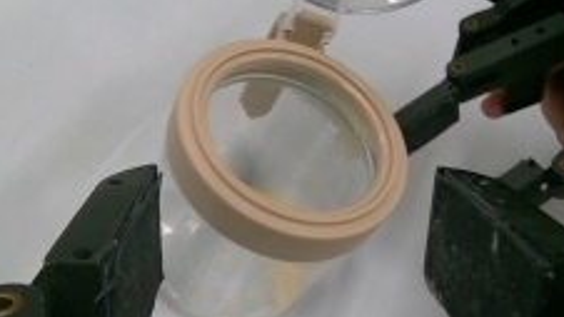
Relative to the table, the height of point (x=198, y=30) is 0.000 metres.
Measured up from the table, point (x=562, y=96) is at 0.086 metres.
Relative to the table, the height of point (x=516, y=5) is 0.111 metres.
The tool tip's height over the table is 0.131 metres.
